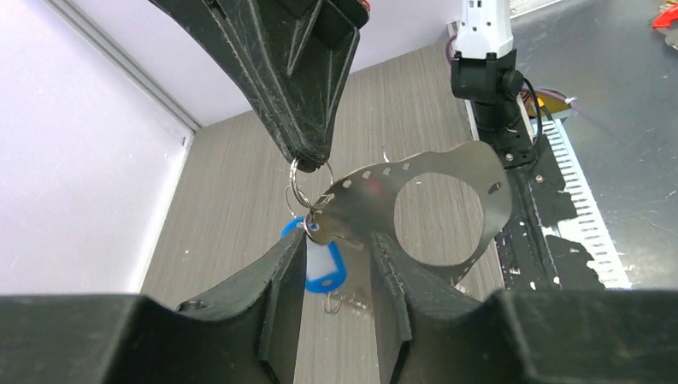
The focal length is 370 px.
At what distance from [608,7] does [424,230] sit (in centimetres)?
51.3

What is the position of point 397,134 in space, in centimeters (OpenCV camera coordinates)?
(10.9, -10.7, 69.0)

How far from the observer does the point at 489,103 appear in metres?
0.54

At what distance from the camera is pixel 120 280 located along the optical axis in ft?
2.55

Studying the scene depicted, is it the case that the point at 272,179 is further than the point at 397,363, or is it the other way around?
the point at 272,179

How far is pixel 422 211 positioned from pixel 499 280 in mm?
153

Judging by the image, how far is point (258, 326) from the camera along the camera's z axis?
0.225 feet

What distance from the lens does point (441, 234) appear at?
0.54 m

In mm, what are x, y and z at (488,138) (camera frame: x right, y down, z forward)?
(237, -85, 582)

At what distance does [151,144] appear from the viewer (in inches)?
36.64

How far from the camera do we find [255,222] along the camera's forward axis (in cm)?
73.2

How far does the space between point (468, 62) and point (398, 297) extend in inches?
19.18

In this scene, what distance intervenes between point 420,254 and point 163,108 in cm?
80.5

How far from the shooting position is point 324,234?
164mm

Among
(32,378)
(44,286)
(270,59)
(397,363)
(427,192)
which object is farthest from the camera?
(44,286)

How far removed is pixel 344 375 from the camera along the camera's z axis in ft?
1.62

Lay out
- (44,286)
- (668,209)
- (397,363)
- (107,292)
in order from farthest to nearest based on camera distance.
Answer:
(107,292) → (44,286) → (668,209) → (397,363)

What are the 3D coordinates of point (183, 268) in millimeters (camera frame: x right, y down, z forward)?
(-316, 157, 752)

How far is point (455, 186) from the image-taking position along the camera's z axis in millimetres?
574

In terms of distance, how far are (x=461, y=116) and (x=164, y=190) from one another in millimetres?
721

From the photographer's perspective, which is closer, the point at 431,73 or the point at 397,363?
the point at 397,363

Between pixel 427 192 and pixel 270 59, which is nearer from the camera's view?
pixel 270 59

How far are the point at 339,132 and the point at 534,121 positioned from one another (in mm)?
362
